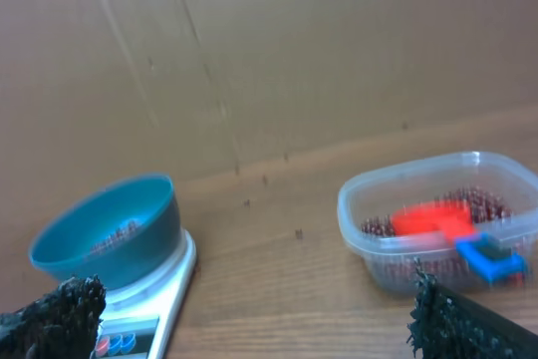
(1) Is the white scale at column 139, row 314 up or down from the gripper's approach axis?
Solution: For pointing at the white scale at column 139, row 314, the required vertical shift in the tool frame is down.
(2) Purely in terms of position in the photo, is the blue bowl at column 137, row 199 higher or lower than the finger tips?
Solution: The blue bowl at column 137, row 199 is higher in the photo.
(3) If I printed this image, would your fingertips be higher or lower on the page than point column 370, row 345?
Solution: The fingertips are higher in the image.
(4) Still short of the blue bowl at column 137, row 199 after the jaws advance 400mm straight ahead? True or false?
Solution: false
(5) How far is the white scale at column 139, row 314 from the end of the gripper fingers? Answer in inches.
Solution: roughly 11.2in
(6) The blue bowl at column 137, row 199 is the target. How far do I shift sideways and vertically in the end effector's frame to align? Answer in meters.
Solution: Aligning the claw with the blue bowl at column 137, row 199 in the gripper frame takes 0.175m to the left and 0.142m down.
